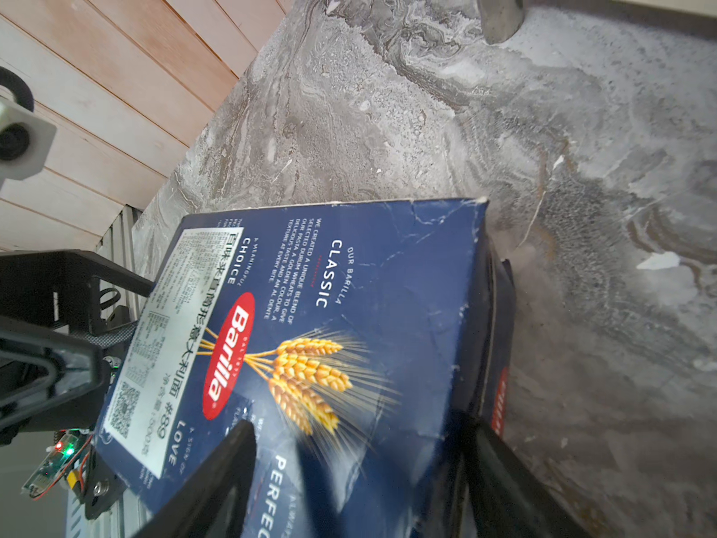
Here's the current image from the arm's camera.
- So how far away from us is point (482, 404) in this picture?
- about 102 mm
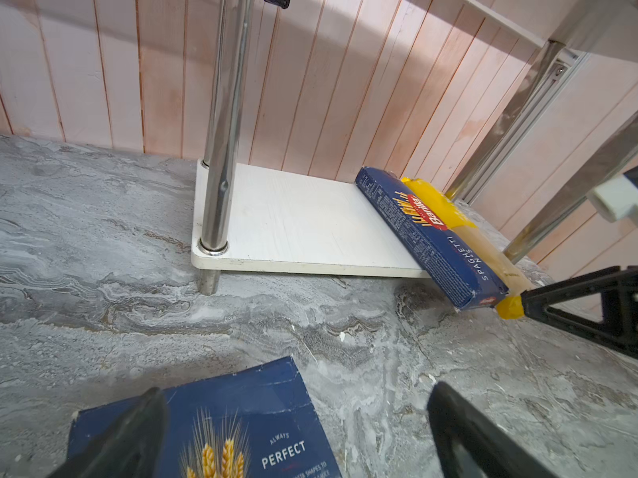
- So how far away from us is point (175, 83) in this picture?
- about 447 mm
